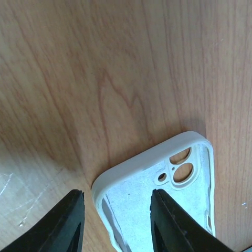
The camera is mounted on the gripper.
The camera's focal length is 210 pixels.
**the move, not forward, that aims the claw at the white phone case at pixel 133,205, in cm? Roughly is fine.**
right by 1 centimetre; down by 3 centimetres

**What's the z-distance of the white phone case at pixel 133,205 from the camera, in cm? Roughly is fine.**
13 centimetres

